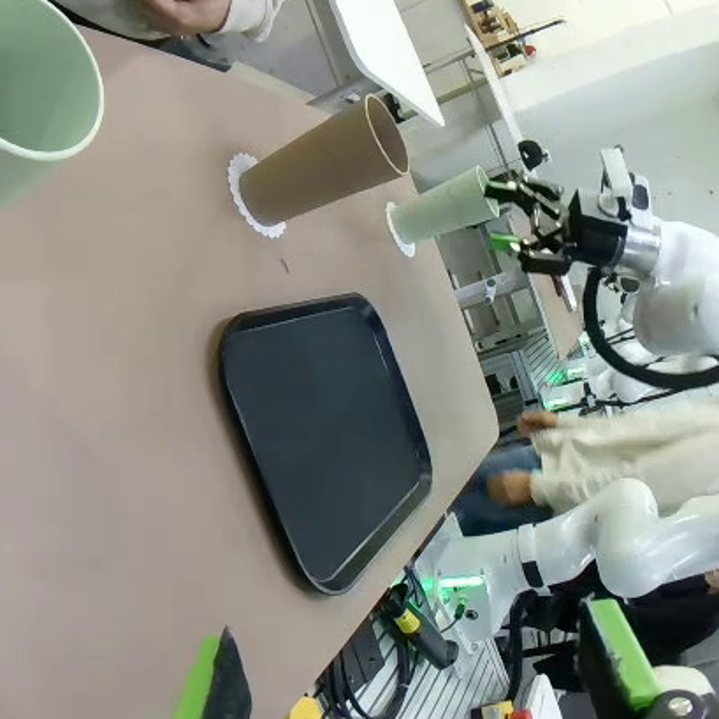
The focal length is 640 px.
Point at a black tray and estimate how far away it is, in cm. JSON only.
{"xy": [312, 382], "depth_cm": 63.2}
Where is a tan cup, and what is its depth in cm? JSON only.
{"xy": [355, 153], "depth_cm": 56.2}
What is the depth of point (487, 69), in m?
3.816
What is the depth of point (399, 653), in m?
0.901
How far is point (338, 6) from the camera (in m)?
1.169
